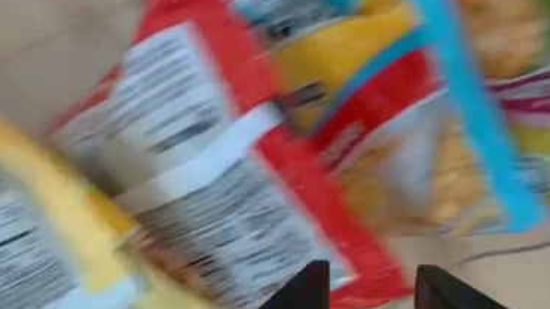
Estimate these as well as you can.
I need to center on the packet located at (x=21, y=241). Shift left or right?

left

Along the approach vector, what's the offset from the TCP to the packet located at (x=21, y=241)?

about 0.021 m

